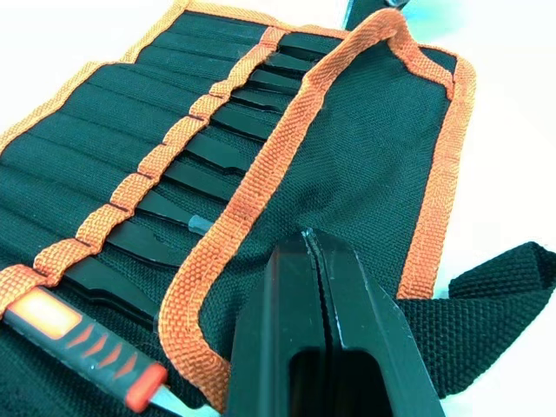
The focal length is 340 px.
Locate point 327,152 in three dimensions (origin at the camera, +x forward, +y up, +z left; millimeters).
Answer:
(115, 19, -17)

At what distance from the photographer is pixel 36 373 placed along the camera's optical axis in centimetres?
7.4

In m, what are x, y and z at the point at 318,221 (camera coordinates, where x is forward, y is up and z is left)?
(0.104, -0.004, -0.012)

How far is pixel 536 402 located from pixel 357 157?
81mm

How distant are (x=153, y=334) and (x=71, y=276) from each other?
29 mm

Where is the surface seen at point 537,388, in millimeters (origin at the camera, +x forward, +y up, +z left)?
(82, -43, -63)

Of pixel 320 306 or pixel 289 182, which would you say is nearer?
pixel 320 306

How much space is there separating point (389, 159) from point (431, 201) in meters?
0.020

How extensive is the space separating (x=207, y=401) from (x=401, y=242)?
0.067 metres

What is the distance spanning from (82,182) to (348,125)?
9.6 centimetres

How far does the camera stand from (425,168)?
0.119 metres

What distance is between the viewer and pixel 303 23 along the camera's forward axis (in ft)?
0.628

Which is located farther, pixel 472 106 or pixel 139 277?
pixel 472 106

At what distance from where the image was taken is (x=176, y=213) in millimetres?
107

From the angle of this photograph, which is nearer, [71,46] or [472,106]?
[472,106]

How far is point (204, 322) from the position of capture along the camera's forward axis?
0.268 ft

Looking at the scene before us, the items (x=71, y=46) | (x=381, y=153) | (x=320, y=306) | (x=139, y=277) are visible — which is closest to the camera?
(x=320, y=306)

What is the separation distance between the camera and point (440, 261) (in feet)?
0.335

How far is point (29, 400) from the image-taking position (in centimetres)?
7.1

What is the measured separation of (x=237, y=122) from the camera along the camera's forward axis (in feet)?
0.446

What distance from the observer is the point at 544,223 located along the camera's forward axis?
10.8 cm

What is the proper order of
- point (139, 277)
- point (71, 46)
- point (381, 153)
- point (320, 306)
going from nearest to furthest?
point (320, 306) → point (139, 277) → point (381, 153) → point (71, 46)

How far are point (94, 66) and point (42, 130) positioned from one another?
0.157 ft
